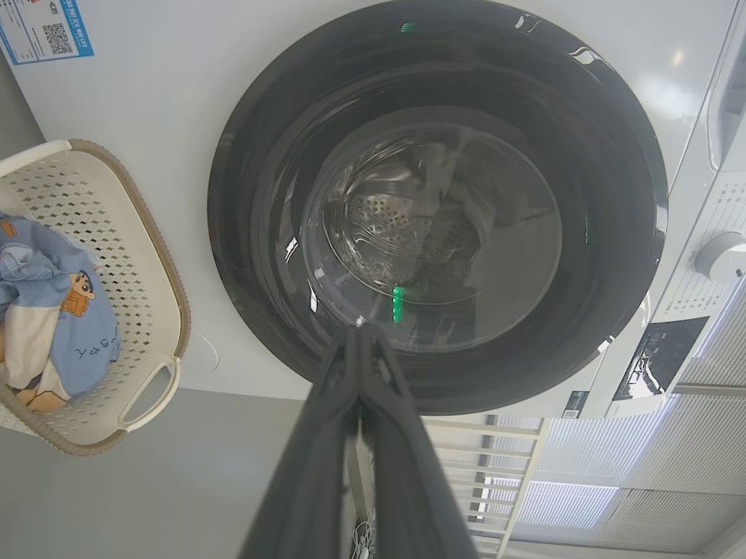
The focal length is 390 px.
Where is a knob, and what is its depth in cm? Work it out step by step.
Location: (726, 255)
Edge pixels: (710, 278), (741, 236)
Size in the image = √((741 - 710)² + (278 - 236)²) = 52 px
Physical size ≈ 5.1 cm
Distance = focal length × physical size / size in the image = 390 × 5.1 / 52 = 38.2 cm
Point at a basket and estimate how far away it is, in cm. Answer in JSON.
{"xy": [64, 186], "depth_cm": 40.2}
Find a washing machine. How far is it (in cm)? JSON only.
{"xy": [476, 172], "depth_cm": 41.7}
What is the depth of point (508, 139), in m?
0.374
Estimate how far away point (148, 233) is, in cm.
45.2
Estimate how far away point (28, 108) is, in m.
0.415
